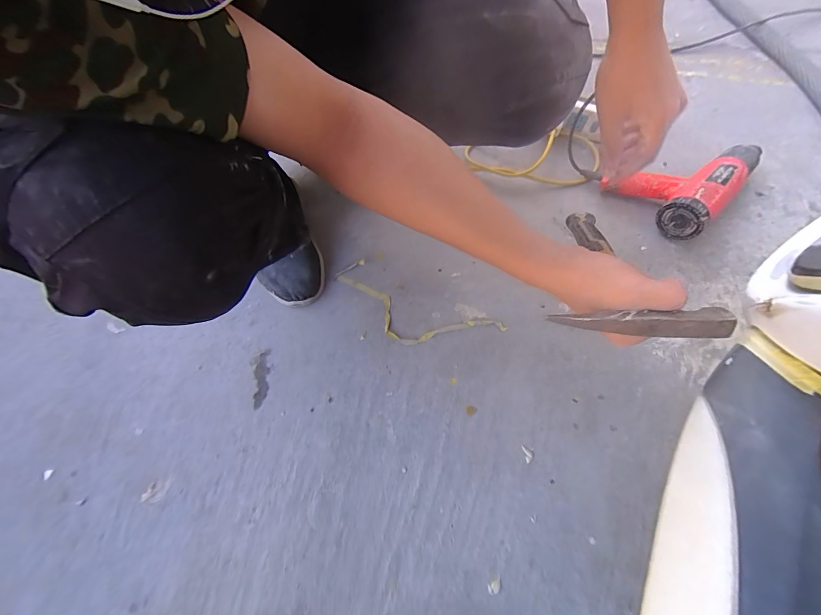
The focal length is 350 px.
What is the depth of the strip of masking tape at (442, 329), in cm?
56.1
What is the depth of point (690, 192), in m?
0.575
